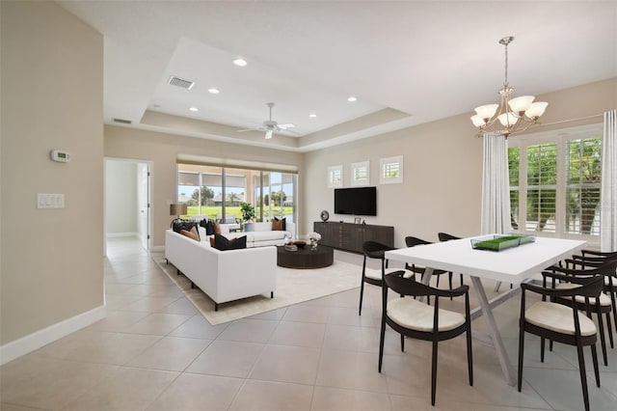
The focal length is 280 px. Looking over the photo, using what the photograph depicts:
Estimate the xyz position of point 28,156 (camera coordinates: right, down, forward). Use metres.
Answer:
(-2.34, -0.41, 2.33)

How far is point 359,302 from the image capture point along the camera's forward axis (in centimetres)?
349

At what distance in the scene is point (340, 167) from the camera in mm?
8062

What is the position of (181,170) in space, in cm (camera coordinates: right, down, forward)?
(-333, -92, 733)

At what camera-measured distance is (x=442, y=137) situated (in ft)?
18.6

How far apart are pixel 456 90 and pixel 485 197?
1921 mm

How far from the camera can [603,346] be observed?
2150 millimetres

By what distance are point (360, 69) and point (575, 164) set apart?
3.58 m

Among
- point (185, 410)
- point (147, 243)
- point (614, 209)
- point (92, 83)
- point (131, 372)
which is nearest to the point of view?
point (185, 410)

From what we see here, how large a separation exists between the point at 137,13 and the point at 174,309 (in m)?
3.06

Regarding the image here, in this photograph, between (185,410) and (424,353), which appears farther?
(424,353)

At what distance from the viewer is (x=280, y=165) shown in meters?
9.01

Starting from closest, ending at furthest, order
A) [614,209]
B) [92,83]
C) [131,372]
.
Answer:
[131,372]
[92,83]
[614,209]

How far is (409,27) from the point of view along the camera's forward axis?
9.01 feet

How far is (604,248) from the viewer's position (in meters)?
3.73

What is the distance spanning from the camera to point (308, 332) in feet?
8.87

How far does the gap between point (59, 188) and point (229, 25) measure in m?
2.21

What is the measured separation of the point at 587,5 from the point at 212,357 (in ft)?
14.5

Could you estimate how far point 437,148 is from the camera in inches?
227

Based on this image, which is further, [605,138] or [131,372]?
[605,138]

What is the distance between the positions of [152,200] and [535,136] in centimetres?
784

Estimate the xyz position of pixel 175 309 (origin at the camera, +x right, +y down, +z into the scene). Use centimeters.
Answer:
(-154, 121, 325)

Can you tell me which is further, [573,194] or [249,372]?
[573,194]
